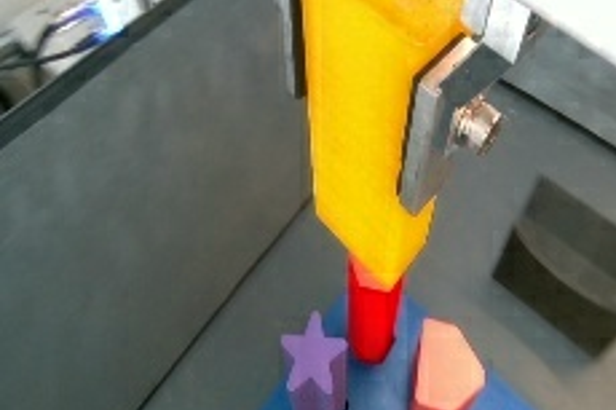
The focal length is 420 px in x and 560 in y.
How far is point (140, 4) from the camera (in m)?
0.539
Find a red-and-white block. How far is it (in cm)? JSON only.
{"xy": [448, 376], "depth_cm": 31.5}
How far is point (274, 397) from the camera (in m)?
0.360
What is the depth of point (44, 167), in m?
0.355
